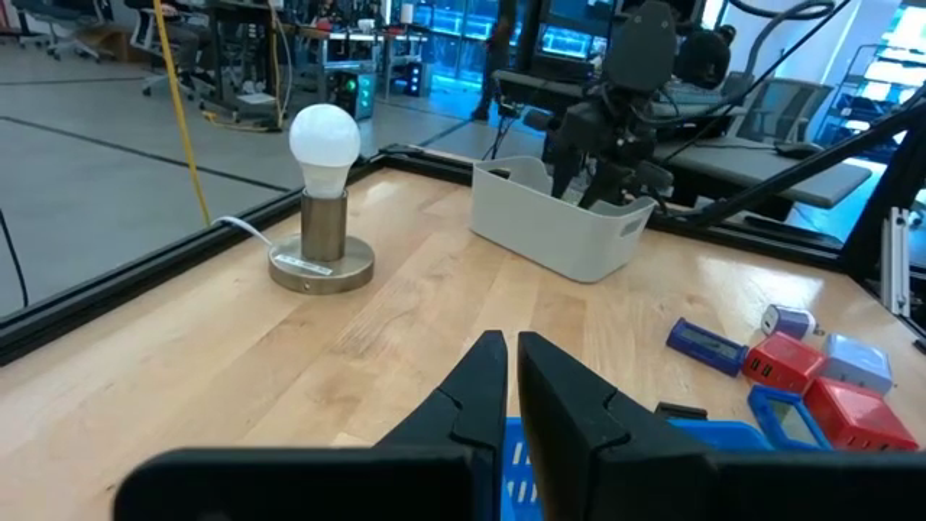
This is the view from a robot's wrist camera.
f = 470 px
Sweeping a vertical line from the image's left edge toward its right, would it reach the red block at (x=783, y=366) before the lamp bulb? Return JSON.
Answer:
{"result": "no"}
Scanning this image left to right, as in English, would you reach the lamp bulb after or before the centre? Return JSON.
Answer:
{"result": "before"}
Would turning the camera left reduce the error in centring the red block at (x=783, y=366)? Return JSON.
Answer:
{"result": "no"}
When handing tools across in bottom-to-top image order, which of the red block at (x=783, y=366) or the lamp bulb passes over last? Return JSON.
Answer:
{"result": "the lamp bulb"}
